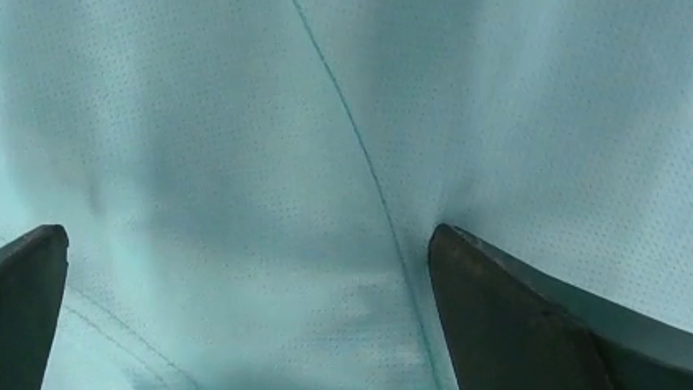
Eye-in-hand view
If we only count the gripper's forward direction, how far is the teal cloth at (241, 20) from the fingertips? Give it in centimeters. 3.7 centimeters
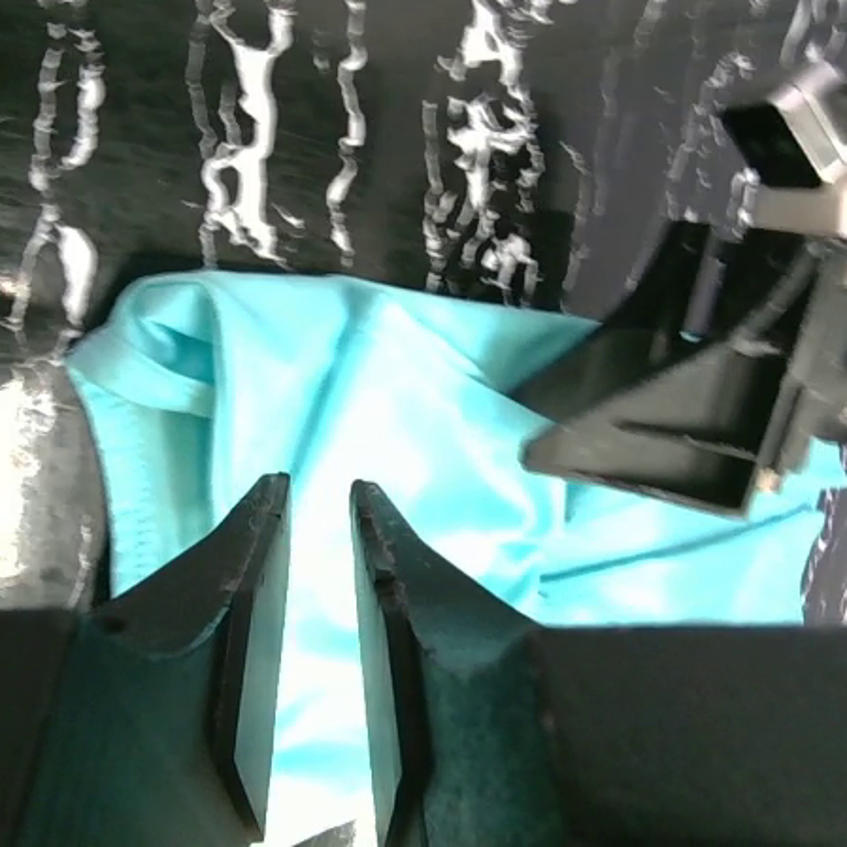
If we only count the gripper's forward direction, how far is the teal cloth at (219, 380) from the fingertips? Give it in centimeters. 5.6 centimeters
